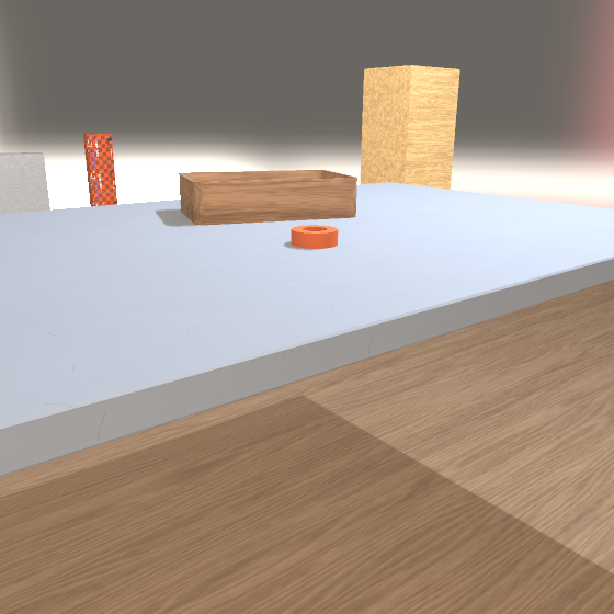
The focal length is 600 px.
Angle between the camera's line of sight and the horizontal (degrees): 18
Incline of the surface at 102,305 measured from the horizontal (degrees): 0
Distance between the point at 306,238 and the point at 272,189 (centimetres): 20.0
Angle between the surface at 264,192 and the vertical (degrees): 0
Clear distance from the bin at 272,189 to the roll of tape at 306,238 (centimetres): 14.5
